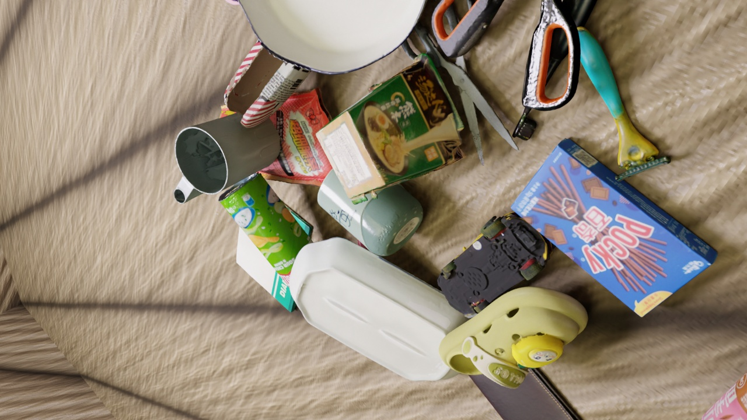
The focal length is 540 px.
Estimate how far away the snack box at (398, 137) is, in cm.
54.8
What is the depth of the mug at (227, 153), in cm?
67.9
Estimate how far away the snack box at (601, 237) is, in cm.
48.5
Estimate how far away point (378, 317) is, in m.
0.674
